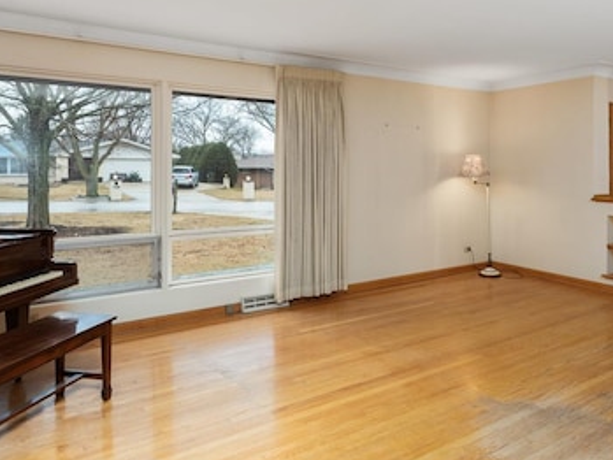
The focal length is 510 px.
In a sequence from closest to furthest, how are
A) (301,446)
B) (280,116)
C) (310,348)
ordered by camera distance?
(301,446) < (310,348) < (280,116)

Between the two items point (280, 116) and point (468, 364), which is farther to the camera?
point (280, 116)

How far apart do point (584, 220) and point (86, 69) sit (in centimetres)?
526

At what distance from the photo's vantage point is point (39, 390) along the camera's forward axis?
348 centimetres

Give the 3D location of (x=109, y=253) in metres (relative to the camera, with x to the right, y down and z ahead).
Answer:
(-1.63, 0.17, 4.56)

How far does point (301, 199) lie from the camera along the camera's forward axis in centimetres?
511

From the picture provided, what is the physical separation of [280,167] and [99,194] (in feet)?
5.23

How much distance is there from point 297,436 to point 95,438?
3.39 ft

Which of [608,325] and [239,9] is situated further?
[608,325]

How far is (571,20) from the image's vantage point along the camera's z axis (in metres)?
3.55

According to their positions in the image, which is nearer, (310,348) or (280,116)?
(310,348)

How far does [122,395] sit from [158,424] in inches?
19.0

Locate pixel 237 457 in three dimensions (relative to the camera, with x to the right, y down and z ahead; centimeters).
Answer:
(-31, 108, 264)

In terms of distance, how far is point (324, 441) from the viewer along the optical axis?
8.95 ft

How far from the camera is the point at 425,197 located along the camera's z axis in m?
6.03

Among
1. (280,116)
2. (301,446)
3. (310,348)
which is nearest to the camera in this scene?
(301,446)

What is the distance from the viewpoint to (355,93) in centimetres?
542

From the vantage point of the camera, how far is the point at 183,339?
4.38m

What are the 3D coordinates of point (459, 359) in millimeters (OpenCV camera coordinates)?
(1133, 927, 3721)

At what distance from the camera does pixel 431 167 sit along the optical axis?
6.02 metres

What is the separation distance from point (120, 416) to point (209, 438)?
603 millimetres

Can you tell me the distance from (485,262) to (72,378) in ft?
16.5

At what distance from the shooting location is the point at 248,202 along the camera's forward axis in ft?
17.0
